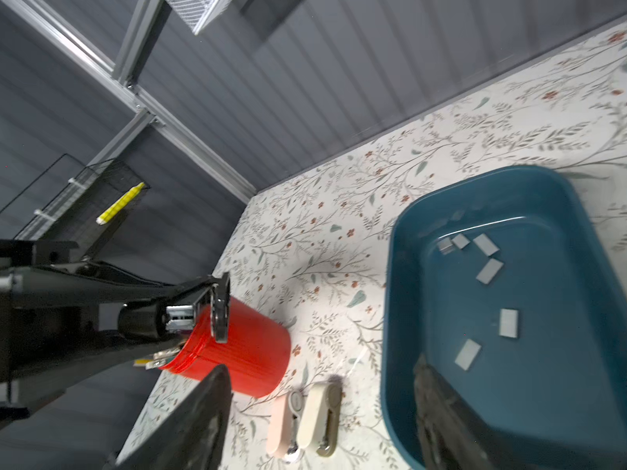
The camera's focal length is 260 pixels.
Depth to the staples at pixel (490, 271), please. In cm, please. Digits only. 26.8
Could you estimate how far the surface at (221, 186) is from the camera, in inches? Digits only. 36.4
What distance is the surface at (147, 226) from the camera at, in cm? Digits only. 74.3
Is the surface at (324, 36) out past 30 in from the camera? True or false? false
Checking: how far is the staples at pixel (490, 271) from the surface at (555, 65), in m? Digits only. 0.315
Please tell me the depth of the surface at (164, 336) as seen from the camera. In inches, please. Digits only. 7.1
